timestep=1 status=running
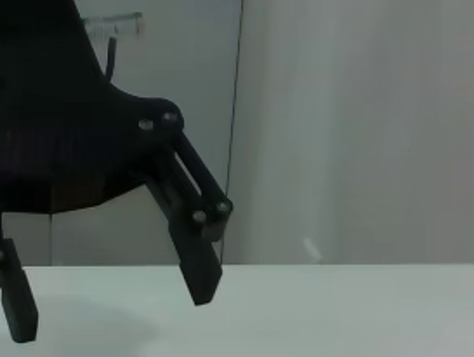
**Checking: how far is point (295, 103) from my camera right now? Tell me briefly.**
Somewhere near 1.43 m.

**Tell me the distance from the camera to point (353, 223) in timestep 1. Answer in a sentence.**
That's 1.24 m.

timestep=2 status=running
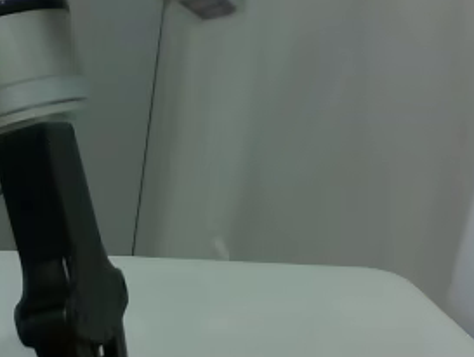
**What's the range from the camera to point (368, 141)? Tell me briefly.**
1.00 m or so.

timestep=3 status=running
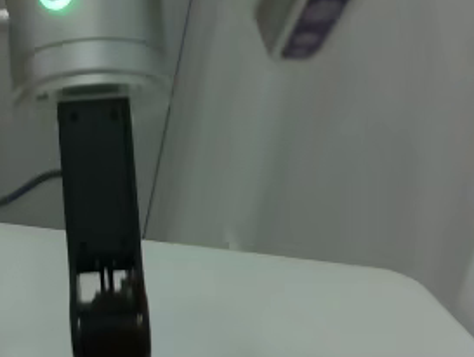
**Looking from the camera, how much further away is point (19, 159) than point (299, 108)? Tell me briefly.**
0.42 m behind.

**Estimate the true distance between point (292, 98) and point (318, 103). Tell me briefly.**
0.08 m or so.

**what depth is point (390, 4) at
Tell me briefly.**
About 1.04 m.

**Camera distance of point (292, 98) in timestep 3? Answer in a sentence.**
Point (292, 98) in timestep 3 sits about 1.24 m away.

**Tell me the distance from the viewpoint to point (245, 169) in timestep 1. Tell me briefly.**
1.67 m from the camera.

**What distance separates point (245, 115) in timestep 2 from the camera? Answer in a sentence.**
Point (245, 115) in timestep 2 sits about 1.31 m away.

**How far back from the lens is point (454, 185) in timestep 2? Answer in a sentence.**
The camera is 0.87 m from point (454, 185) in timestep 2.

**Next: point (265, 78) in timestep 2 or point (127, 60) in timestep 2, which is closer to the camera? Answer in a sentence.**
That's point (265, 78) in timestep 2.

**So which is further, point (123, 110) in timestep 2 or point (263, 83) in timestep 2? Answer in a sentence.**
Point (123, 110) in timestep 2 is farther.

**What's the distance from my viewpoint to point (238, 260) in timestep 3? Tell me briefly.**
Somewhere near 0.83 m.

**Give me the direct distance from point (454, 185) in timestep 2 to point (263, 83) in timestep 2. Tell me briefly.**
Best guess: 0.43 m.

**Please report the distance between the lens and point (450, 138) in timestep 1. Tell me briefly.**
Estimated at 1.02 m.

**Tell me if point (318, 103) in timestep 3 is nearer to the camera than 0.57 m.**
no

